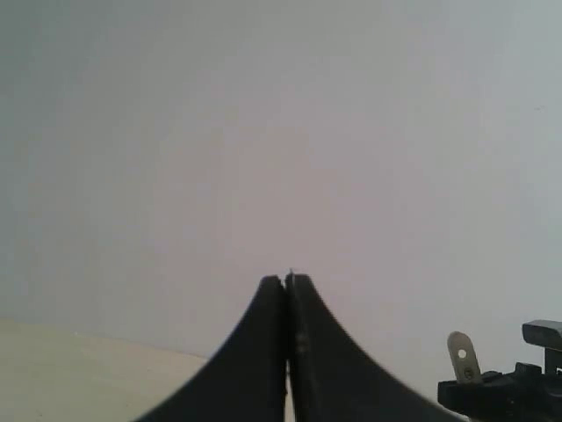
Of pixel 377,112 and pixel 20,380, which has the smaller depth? Between pixel 377,112 and pixel 20,380, the one more in the foreground is pixel 20,380.
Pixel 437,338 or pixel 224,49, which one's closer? Comparing pixel 224,49 and pixel 437,338, the smaller distance from the camera belongs to pixel 224,49.
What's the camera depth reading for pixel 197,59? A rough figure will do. From the viewpoint of this photo, pixel 197,59 is 24 inches away.
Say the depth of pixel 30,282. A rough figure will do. Relative to the camera, pixel 30,282 sits at a depth of 25 inches.
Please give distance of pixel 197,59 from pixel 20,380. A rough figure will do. The vector from pixel 197,59 to pixel 20,380 has a length of 18 inches.
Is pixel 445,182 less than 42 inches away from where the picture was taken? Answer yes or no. Yes.
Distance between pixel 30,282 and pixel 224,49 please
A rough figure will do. Pixel 30,282 and pixel 224,49 are 17 inches apart.
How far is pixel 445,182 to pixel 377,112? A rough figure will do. The Euclidean distance from pixel 445,182 to pixel 377,112 measures 6 inches.
